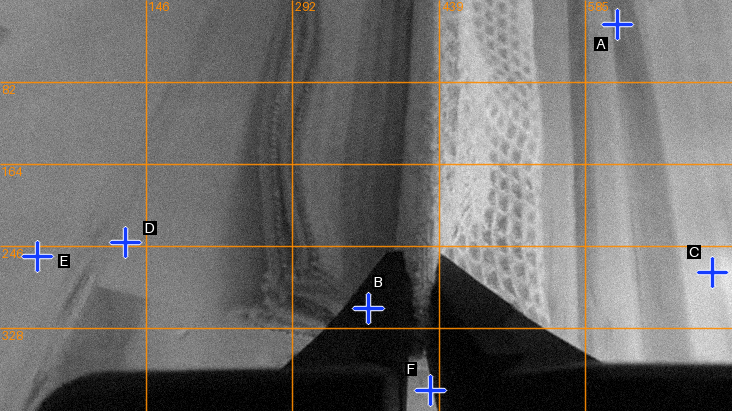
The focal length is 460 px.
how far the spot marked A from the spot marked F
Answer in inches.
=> 11.2 inches
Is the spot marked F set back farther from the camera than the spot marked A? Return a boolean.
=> False
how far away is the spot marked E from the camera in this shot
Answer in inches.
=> 4.2 inches
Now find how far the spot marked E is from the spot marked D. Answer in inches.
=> 0.7 inches
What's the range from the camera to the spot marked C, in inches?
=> 10.4 inches
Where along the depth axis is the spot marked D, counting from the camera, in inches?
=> 4.6 inches
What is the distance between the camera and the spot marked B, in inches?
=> 3.0 inches
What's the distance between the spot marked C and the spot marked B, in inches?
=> 10.9 inches
